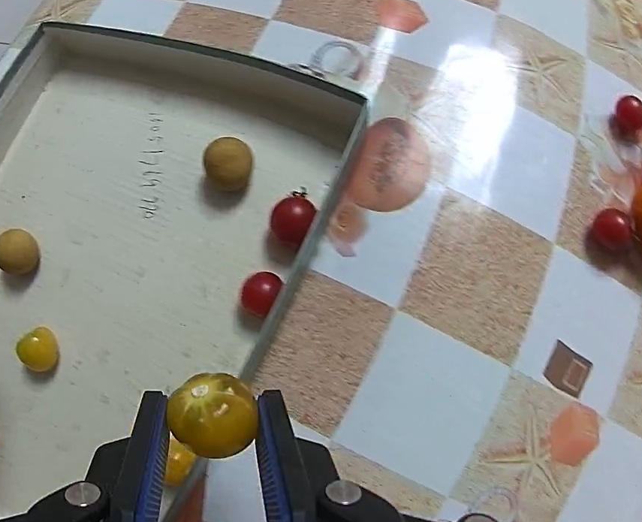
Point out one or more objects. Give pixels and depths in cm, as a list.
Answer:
- yellow-orange fruit (212,413): 9.8 cm

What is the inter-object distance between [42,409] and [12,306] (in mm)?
62

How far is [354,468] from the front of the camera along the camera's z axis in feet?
0.641

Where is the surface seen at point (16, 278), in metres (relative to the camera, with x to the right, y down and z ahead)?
(-0.168, 0.008, 0.218)

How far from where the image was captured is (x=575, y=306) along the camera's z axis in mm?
207

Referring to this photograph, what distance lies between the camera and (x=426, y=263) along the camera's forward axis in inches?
8.48

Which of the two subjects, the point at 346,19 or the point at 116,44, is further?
the point at 346,19

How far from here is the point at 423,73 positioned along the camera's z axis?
0.783 feet

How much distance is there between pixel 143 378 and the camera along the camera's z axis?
0.204 m

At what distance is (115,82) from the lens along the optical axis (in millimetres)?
243

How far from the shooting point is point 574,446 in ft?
0.628

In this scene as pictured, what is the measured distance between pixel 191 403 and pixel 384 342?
0.124 m

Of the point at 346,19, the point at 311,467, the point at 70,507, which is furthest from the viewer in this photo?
the point at 346,19

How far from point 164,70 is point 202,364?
0.547 ft

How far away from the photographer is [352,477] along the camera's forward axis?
19.4 cm

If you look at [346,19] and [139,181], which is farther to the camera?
[346,19]

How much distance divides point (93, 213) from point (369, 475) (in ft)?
0.631

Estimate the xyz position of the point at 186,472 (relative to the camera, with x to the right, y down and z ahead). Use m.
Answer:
(-0.055, 0.092, 0.180)
